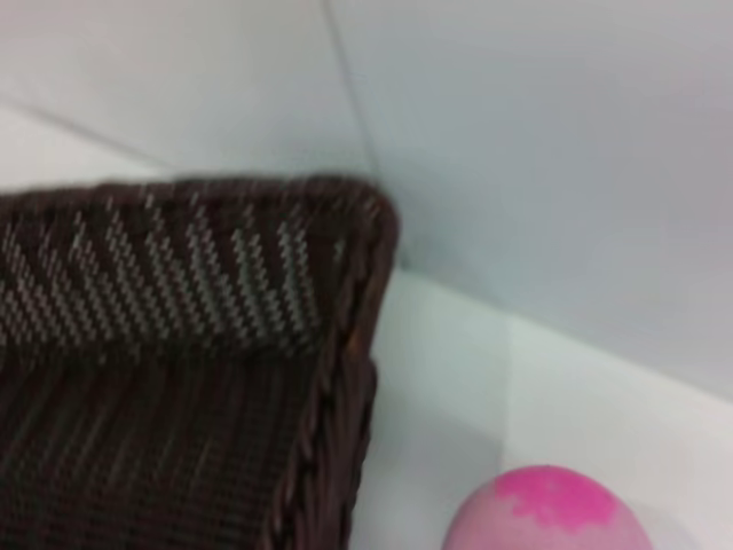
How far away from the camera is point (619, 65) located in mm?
205

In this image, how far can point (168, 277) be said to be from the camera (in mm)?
327

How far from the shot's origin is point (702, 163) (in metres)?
0.211

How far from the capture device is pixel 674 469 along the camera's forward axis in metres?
0.268

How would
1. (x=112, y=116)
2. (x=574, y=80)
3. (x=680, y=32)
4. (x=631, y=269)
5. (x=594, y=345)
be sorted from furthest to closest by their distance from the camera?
(x=112, y=116), (x=594, y=345), (x=631, y=269), (x=574, y=80), (x=680, y=32)

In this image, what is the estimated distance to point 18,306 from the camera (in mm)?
357

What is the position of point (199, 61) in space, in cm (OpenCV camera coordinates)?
(-8.9, -11.0, 35.6)

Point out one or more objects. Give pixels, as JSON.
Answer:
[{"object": "peach", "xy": [550, 509]}]

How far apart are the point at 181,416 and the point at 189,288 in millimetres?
62

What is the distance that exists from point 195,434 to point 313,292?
8.8 centimetres

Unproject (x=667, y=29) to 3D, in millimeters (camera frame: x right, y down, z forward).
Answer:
(79, -67, 188)

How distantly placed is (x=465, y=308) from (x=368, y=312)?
12.5cm

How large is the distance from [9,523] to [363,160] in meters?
0.232

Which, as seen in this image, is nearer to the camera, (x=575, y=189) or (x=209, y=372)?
(x=575, y=189)

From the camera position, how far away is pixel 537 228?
281 mm

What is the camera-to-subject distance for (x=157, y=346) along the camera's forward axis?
35.0cm

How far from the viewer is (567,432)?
28.9 cm

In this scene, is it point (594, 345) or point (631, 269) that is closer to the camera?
point (631, 269)
